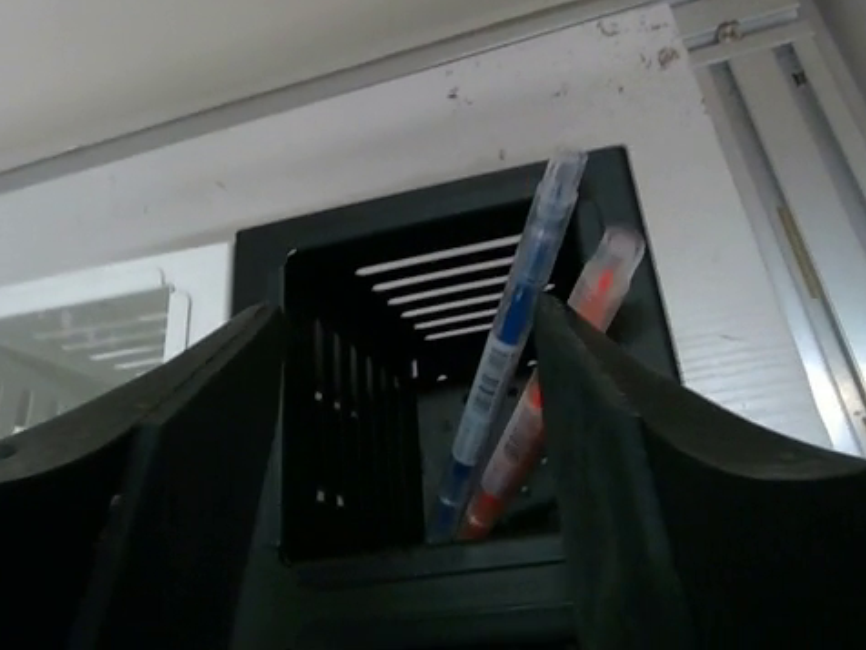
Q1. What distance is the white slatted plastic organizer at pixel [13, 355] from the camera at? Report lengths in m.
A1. 0.224

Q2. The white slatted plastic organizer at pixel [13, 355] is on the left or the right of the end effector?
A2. left

